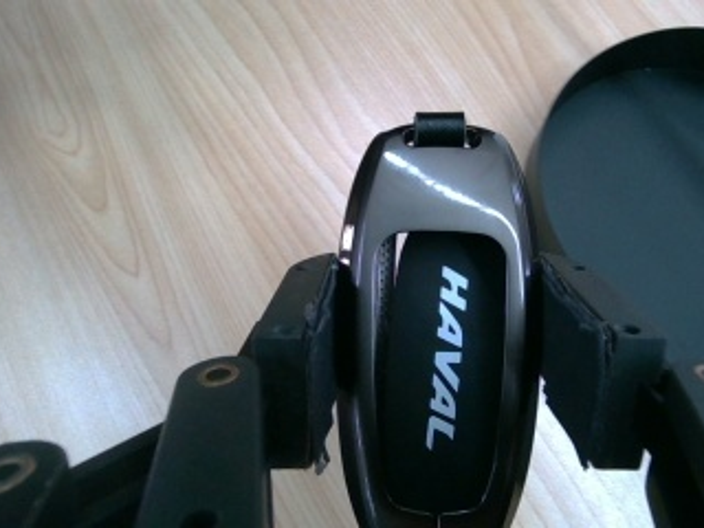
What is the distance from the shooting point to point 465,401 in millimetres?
85

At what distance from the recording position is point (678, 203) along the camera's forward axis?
0.219 metres

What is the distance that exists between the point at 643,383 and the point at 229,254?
199mm

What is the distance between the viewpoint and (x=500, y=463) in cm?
8.5

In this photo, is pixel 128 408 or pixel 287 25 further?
pixel 287 25

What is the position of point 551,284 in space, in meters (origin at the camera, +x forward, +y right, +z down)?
(0.084, 0.036, 0.004)

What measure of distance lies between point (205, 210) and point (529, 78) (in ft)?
0.590

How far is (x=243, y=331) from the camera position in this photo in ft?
0.741

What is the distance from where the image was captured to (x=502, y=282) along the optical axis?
3.36 inches

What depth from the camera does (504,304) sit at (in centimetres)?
8.5

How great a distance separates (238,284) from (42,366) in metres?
0.095

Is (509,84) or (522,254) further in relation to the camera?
(509,84)

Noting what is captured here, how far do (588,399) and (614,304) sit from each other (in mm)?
16

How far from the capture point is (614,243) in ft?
0.712

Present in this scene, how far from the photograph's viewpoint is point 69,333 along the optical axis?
23.4cm

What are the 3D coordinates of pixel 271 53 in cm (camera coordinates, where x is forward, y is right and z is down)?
(26.3, -4.3, -11.4)

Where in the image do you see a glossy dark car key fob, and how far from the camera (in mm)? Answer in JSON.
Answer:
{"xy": [438, 331], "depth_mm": 86}

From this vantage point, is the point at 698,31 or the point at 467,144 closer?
the point at 467,144
